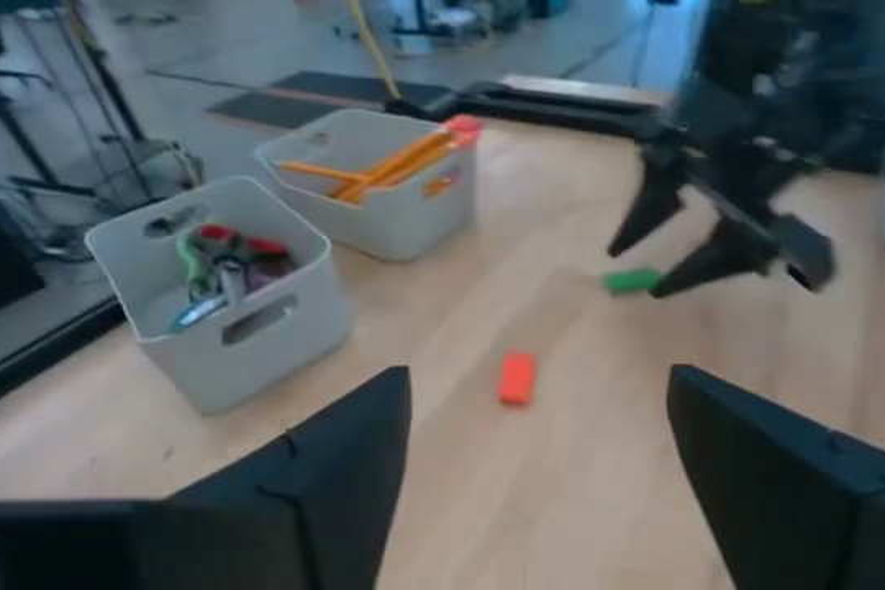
In the picture, do the jaws of the gripper sit to the left or to the right of the green eraser located at [633, 279]?
Left
Given the location of the green eraser located at [633, 279], what camera-frame translation (left/right, up/down, forward/back) would bring the red eraser located at [518, 377] to it? Measure in m.
Right by 0.099 meters / up by 0.071 meters / forward by 0.077 meters
